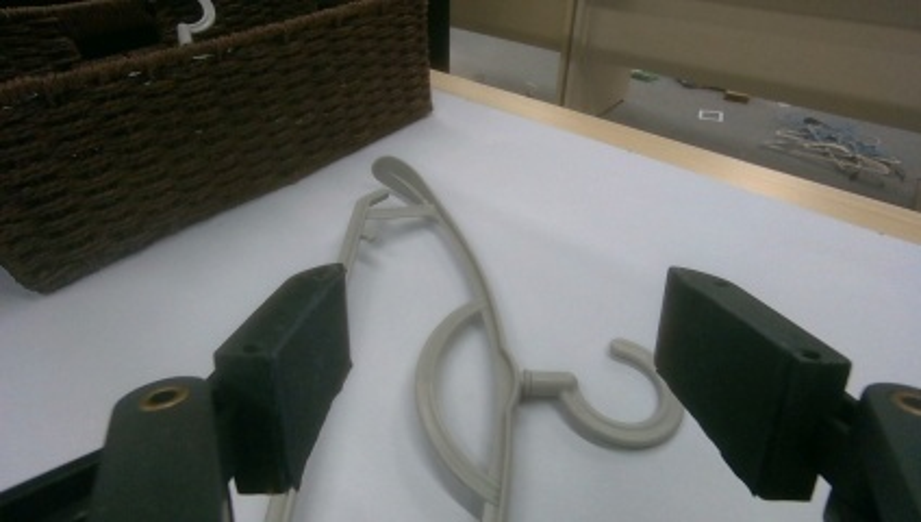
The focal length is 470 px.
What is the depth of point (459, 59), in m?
2.415
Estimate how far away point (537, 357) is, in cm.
26.1
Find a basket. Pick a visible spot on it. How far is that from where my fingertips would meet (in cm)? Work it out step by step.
Where the fingertips would meet: pixel (497, 288), depth ≈ 11.2 cm
Basket: pixel (155, 135), depth ≈ 31.0 cm
Forward = object depth - fingertip depth = 31.0 - 11.2 = 19.8 cm
Right of the fingertips ≈ -21.0 cm
Down from the fingertips ≈ -8.9 cm
Distance = sqrt(forward^2 + right^2 + down^2) = sqrt(19.8^2 + (-21.0)^2 + (-8.9)^2) = 30.2 cm
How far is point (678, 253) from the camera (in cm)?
32.8
